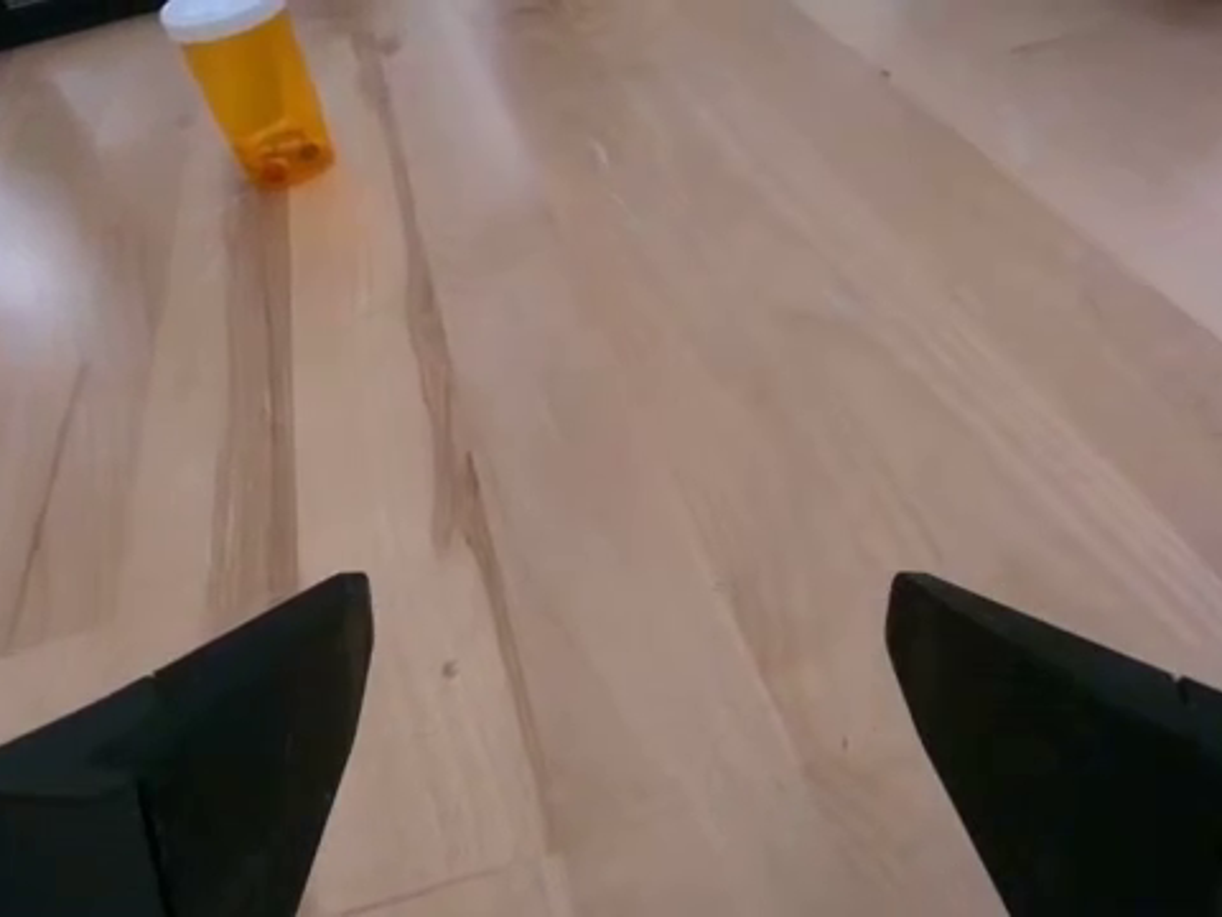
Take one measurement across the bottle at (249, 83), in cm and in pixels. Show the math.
Actual span ≈ 3.8 cm
Edges: (211, 103), (302, 57)
Span in the image = √((302 − 211)² + (103 − 57)²) = 102 px
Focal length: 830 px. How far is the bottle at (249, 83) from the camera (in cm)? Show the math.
Depth = focal length × actual span / span in the image = 830 × 3.8 / 102 = 30.9 cm
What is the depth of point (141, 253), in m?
0.31
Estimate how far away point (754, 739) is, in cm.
15.6
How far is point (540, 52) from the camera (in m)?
0.38
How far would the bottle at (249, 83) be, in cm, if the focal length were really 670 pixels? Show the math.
Depth = focal length × actual span / span in the image = 670 × 3.8 / 102 = 25.0 cm
